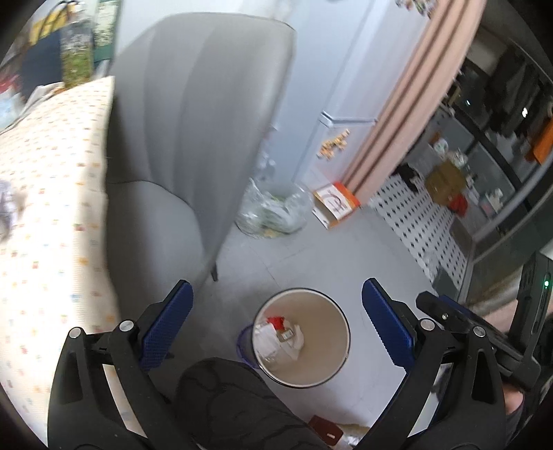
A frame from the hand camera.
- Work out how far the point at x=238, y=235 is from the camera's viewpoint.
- 1004 mm
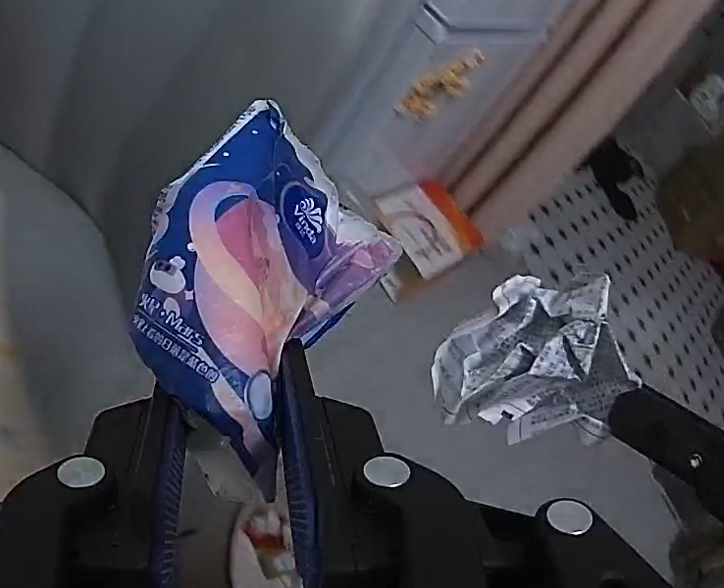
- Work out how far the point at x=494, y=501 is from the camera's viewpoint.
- 1182 mm
